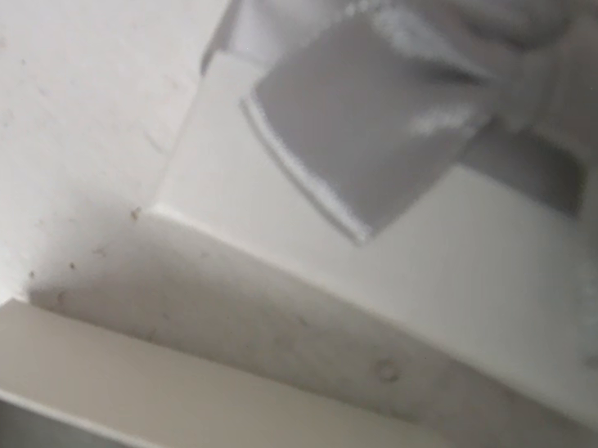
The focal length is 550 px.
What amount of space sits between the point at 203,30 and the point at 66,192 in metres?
0.032

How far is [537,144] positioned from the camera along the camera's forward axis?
0.218 feet

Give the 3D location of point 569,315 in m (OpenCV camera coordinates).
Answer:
(0.028, 0.010, 0.070)

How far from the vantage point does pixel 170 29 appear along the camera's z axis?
0.088 metres

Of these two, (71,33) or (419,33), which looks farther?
(71,33)

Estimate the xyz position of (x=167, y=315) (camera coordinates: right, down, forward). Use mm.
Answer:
(-22, 14, 89)

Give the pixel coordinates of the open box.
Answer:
[210,434]

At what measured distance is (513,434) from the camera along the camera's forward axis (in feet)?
0.323

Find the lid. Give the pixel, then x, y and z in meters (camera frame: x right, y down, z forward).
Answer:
(252, 183), at (-0.006, -0.004, 0.065)

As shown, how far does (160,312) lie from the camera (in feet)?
0.293

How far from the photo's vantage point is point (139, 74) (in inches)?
3.45

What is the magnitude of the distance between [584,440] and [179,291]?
6.7 centimetres

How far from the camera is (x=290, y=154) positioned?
64mm

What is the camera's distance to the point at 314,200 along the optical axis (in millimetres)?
65

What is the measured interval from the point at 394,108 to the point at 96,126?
48mm

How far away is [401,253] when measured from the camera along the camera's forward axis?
68mm

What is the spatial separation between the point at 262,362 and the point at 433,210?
0.039 meters
